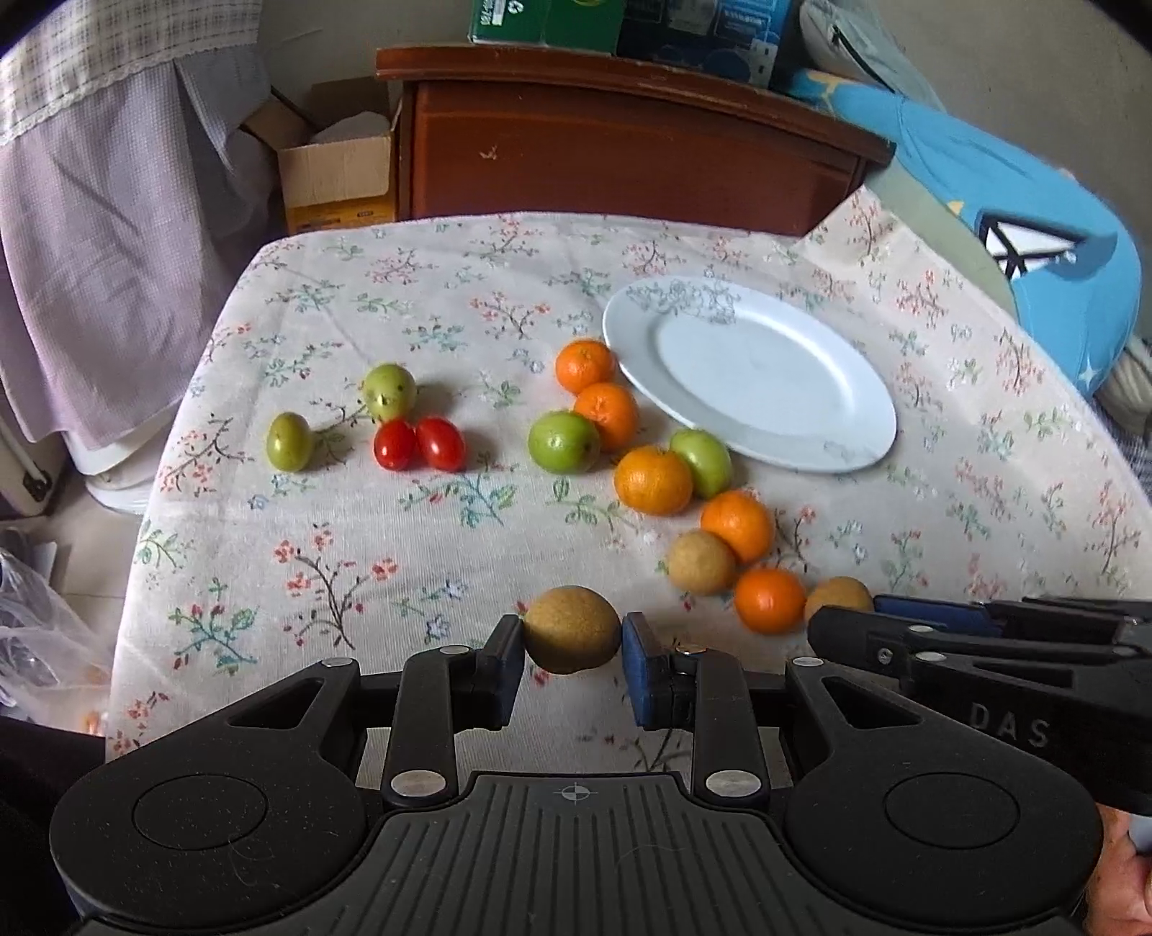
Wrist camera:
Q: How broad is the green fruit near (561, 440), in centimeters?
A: 3.2 centimeters
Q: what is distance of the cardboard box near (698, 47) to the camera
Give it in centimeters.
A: 47.9 centimeters
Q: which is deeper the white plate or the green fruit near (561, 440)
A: the white plate
